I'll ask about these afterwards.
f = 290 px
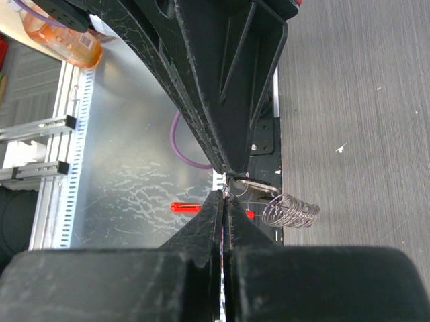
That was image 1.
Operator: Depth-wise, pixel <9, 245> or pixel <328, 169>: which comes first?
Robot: Pixel <328, 169>.
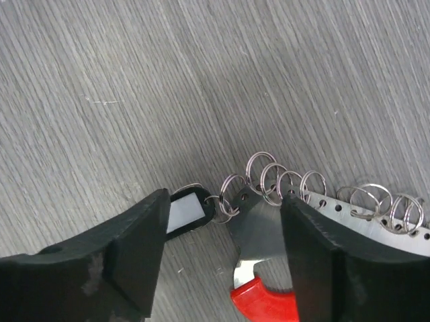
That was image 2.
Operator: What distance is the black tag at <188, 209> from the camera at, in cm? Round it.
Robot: ~16 centimeters.
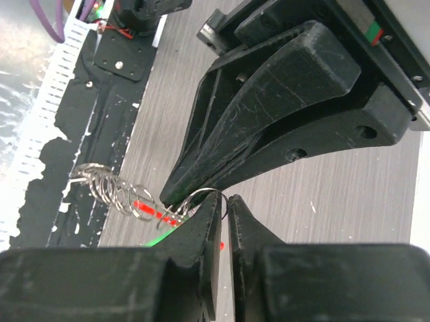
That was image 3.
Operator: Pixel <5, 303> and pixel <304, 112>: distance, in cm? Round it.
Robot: ~10 centimeters.
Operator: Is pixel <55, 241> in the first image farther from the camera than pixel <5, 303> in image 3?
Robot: Yes.
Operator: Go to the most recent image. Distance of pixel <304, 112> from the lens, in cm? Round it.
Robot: ~11 centimeters.
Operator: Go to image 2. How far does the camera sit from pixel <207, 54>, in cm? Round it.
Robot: ~16 centimeters.
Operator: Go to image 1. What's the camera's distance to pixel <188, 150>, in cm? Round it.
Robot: ~59 centimeters.
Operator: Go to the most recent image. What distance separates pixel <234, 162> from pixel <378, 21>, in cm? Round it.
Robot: ~8 centimeters.
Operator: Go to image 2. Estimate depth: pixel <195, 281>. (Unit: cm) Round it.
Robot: ~17 centimeters.
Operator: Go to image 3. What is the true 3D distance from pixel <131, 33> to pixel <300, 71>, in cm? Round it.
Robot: ~42 centimeters.
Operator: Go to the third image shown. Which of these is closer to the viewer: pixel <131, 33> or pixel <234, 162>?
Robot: Pixel <234, 162>.
